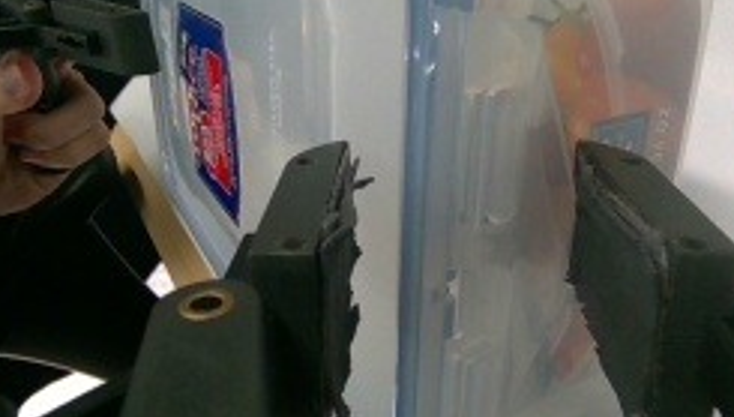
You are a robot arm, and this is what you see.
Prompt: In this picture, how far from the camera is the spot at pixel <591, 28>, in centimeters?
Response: 10.6 centimeters

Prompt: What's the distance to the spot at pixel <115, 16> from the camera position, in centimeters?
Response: 22.7 centimeters

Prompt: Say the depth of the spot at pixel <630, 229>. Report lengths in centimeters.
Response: 8.0 centimeters

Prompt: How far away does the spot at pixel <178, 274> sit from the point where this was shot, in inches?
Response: 13.4 inches

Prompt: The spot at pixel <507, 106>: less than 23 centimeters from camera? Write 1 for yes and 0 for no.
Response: 1

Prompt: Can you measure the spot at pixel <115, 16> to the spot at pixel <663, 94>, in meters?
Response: 0.182 meters

